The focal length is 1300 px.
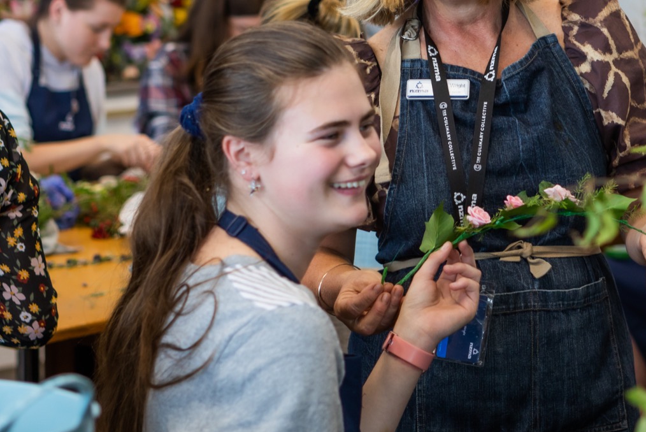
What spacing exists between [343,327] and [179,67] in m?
1.62

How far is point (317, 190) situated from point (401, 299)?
25 centimetres

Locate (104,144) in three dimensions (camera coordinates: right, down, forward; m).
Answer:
(-0.62, -0.20, 3.70)

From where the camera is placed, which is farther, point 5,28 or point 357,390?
point 5,28

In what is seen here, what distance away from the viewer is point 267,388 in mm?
1391

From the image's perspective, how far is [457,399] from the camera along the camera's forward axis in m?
1.91

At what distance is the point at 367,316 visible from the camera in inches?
68.4

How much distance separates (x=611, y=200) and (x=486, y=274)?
1.23ft

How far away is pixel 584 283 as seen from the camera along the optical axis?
1.92m

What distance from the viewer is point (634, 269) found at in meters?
3.61

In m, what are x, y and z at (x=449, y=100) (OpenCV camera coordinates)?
(0.19, -0.17, 1.91)

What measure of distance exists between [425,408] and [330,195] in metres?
0.48

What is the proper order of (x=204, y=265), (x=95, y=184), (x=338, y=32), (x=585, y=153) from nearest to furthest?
(x=204, y=265), (x=585, y=153), (x=338, y=32), (x=95, y=184)

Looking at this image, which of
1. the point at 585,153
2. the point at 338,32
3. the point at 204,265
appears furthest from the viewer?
the point at 338,32

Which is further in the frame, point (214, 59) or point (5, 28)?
point (5, 28)

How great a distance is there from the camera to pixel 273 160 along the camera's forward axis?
1.60 meters

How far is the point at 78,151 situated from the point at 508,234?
2.08 m

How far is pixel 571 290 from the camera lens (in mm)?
1902

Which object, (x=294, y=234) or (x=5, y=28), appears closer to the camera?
(x=294, y=234)

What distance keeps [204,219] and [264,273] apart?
16cm

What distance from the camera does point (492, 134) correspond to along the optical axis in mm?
1910

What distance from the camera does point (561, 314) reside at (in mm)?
1901

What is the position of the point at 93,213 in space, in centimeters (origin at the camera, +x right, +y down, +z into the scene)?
(-59, -1, 341)
